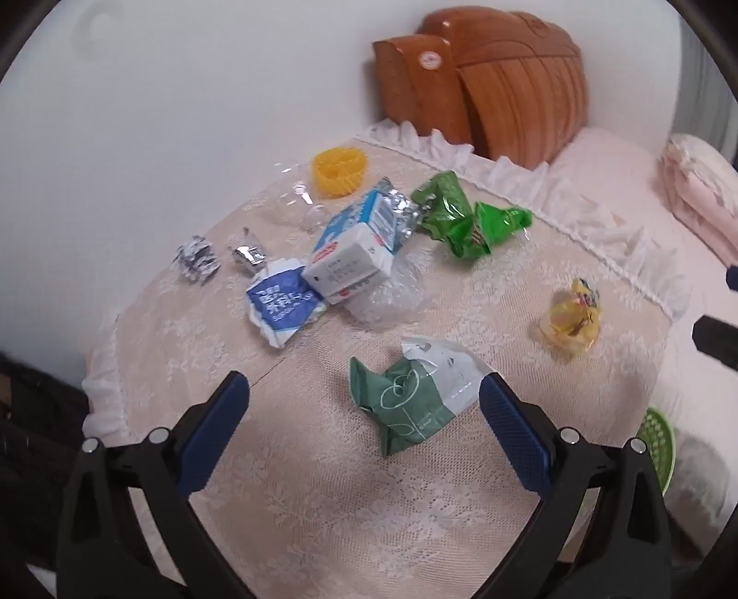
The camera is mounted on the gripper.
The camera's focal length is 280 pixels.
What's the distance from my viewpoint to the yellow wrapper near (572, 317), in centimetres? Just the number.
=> 18.3
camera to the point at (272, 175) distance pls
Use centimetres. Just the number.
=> 43.7
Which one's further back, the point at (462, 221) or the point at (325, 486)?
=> point at (462, 221)
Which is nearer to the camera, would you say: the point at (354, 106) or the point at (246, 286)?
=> point at (246, 286)
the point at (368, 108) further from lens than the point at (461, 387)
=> Yes
